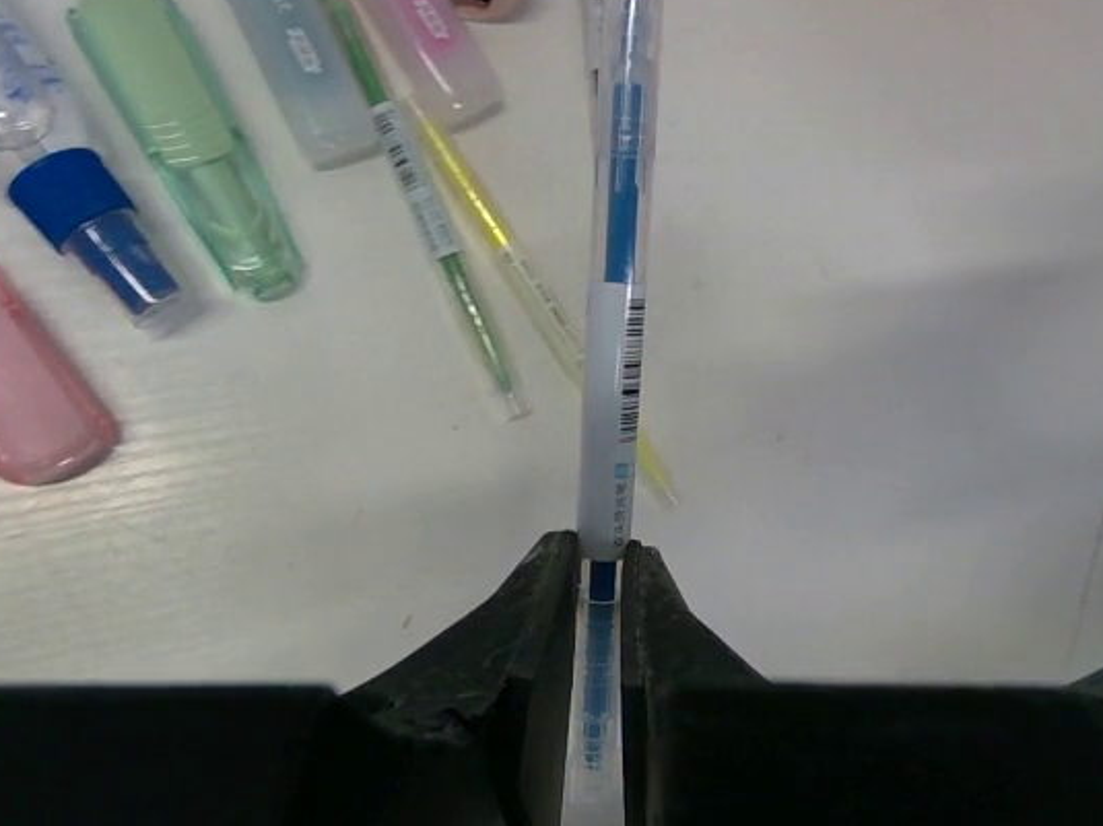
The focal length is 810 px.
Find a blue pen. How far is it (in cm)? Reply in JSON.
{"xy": [627, 81], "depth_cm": 13.7}
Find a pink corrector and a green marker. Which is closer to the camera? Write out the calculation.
Pink corrector: pixel (409, 5), depth ≈ 23.8 cm
Green marker: pixel (139, 42), depth ≈ 21.0 cm
Compare the depths: 21.0 < 23.8
Answer: green marker
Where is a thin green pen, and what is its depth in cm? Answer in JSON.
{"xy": [405, 153], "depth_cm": 24.4}
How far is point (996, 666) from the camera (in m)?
0.34
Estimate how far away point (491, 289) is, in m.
0.26
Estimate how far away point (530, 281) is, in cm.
25.8
